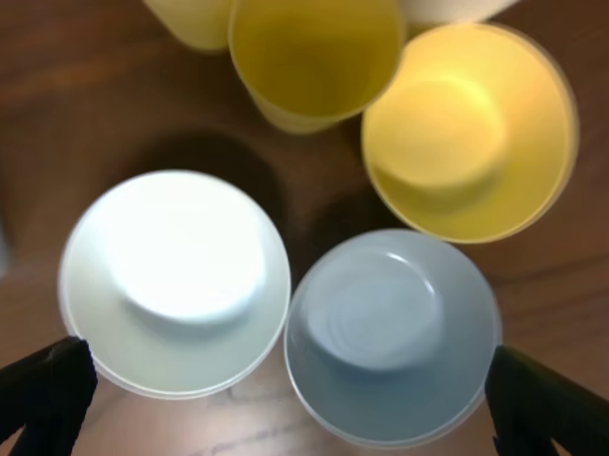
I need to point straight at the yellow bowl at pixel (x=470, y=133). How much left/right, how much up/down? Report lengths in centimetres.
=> Right by 11.9 centimeters, then up by 1.6 centimeters
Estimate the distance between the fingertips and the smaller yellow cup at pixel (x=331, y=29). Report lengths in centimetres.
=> 16.5 centimeters
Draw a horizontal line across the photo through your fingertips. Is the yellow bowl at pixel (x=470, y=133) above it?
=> Yes
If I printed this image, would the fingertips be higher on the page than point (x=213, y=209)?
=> No
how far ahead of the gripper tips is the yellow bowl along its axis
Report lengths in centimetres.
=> 19.6 centimeters
